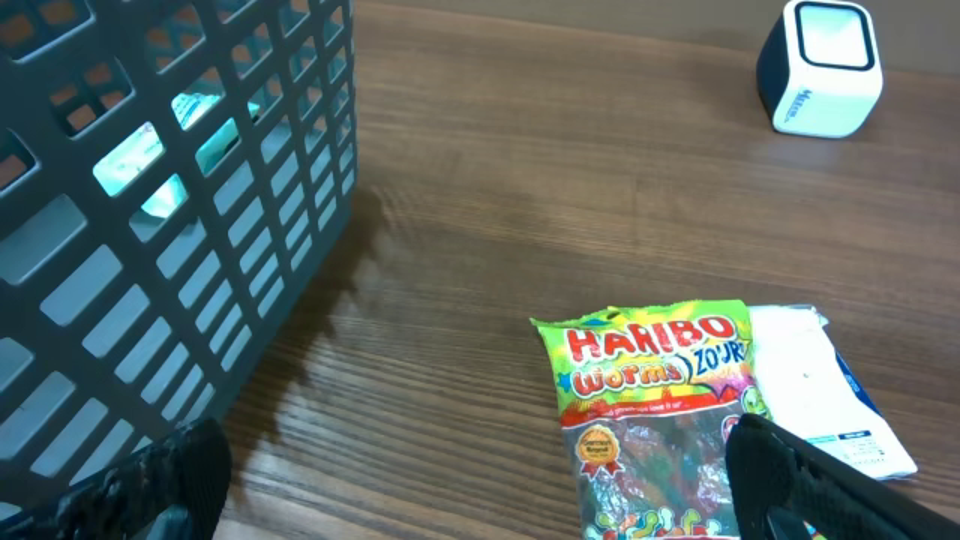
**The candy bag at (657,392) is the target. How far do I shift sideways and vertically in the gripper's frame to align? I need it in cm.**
Right by 10.3 cm and down by 11.6 cm

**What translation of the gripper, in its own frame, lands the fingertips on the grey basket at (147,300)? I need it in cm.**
Left by 12.8 cm, down by 2.0 cm and forward by 9.1 cm

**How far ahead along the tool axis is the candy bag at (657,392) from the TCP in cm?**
15.2 cm

